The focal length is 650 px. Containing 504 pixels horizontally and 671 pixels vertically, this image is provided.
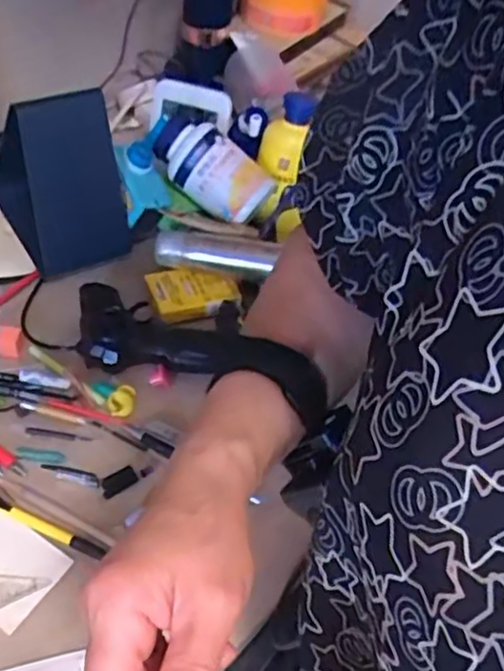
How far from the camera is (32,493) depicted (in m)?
0.485

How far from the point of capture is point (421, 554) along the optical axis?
0.205 m

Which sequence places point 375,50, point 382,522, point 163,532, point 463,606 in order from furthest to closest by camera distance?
point 375,50 → point 163,532 → point 382,522 → point 463,606

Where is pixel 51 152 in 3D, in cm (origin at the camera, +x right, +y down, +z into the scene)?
(-18.3, -16.0, 59.3)

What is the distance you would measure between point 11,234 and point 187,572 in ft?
1.683

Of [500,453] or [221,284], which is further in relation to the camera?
[221,284]

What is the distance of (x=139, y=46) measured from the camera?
0.853 meters

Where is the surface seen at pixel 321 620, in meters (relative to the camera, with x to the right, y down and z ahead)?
(0.032, 0.134, 0.290)

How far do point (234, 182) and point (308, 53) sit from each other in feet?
1.198

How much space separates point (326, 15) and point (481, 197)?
80.4 centimetres

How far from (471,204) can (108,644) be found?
7.89 inches

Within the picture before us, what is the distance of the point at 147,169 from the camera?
679 millimetres

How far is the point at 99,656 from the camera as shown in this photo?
221 millimetres

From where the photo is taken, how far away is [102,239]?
670 mm

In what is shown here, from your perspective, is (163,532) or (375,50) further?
(375,50)

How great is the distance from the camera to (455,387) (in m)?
0.206

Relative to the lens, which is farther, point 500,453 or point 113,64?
point 113,64

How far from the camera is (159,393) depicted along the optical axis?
0.578m

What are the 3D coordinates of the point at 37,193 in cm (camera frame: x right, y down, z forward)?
(-20.2, -12.9, 60.7)

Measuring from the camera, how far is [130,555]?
0.242 metres

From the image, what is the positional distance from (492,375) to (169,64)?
821 millimetres

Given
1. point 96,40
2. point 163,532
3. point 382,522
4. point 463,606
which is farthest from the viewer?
point 96,40

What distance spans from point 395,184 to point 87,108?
0.388 metres
